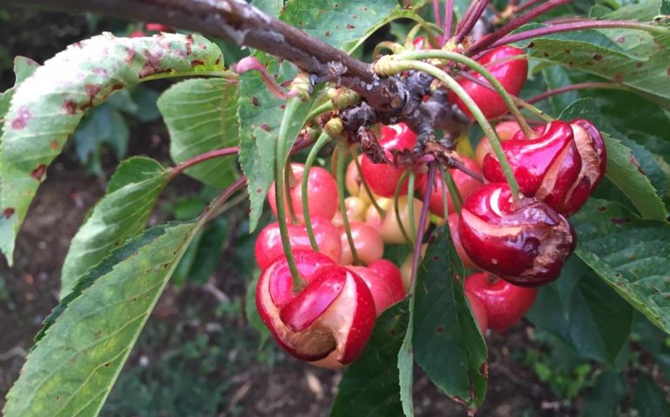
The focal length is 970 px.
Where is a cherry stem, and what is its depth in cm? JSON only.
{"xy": [280, 188], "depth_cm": 19.7}
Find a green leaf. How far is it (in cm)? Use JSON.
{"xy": [447, 327], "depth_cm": 24.4}
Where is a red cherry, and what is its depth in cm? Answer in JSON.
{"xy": [514, 236], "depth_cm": 20.8}
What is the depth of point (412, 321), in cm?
24.4
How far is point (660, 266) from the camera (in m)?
0.237
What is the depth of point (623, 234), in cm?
24.4
